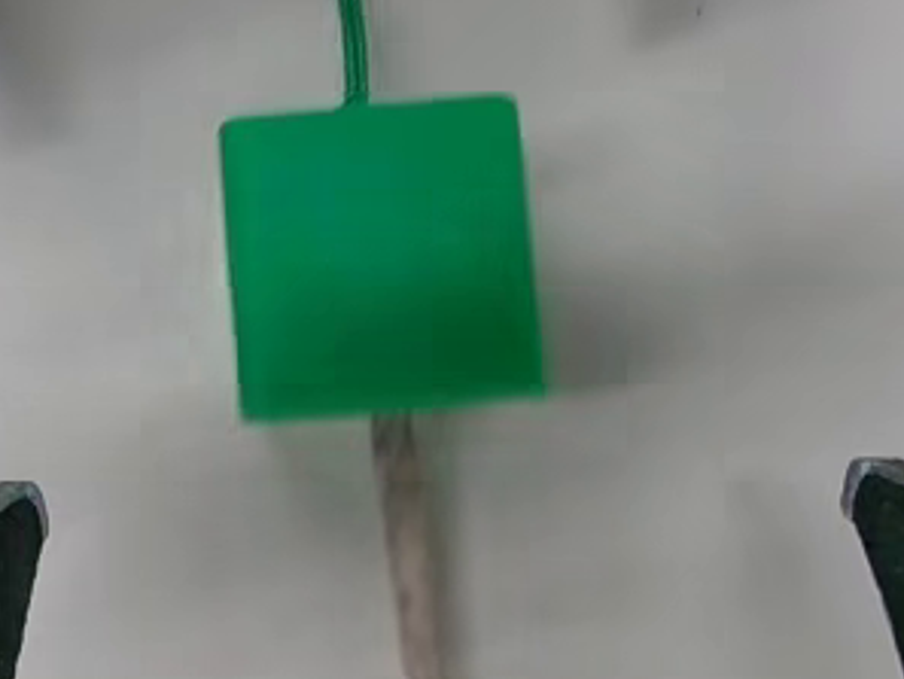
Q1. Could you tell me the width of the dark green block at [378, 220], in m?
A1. ~0.027 m

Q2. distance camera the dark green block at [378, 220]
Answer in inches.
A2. ~4.2 in

